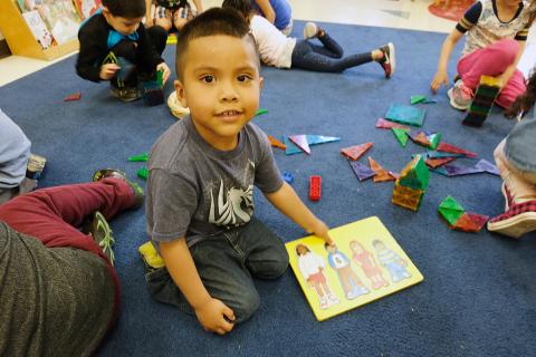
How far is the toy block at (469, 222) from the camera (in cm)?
96.3
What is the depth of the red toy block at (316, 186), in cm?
106.8
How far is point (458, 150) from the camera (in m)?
1.248
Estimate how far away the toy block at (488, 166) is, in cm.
117.6
